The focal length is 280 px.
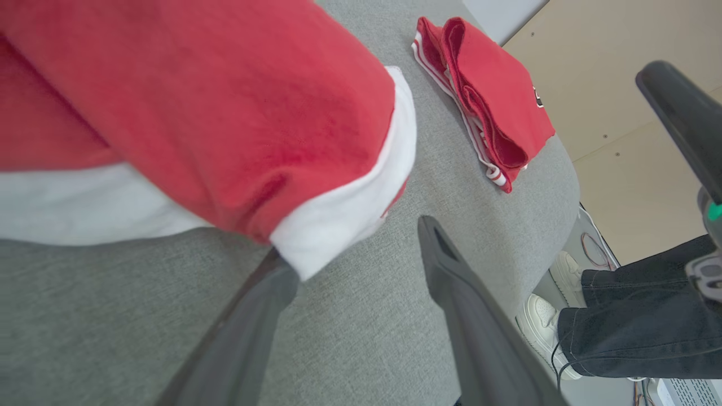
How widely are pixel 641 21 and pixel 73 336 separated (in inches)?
54.79

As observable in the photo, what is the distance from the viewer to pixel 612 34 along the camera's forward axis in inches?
34.79

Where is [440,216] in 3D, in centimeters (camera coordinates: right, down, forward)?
(6.1, 1.6, 20.0)

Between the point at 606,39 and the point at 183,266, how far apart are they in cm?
134.9

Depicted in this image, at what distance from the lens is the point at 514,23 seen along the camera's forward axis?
1050 millimetres

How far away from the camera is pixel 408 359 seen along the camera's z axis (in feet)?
0.51

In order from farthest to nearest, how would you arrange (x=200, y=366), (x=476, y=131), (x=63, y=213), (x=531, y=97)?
(x=531, y=97) → (x=476, y=131) → (x=63, y=213) → (x=200, y=366)

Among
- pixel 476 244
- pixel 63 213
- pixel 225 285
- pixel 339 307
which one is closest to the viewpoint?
pixel 63 213

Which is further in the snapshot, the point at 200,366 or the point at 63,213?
the point at 63,213

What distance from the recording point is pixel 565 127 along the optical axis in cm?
106.4

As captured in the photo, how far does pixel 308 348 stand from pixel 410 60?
0.25 m

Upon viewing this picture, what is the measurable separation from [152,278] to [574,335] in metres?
0.91

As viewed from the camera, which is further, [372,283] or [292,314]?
[372,283]

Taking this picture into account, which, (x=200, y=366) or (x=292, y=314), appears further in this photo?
(x=292, y=314)

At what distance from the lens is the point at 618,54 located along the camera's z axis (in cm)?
88.5

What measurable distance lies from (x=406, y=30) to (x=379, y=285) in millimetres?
269

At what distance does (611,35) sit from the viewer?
0.89 metres

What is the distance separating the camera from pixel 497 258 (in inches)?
8.90

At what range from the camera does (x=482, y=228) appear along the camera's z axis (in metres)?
0.23

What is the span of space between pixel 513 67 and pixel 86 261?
37.4cm

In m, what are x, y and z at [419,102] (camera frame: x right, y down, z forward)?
(0.053, -0.078, 0.235)

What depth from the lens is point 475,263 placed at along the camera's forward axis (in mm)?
211

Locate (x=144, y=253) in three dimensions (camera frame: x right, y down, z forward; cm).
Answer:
(-8.3, 2.3, 10.5)
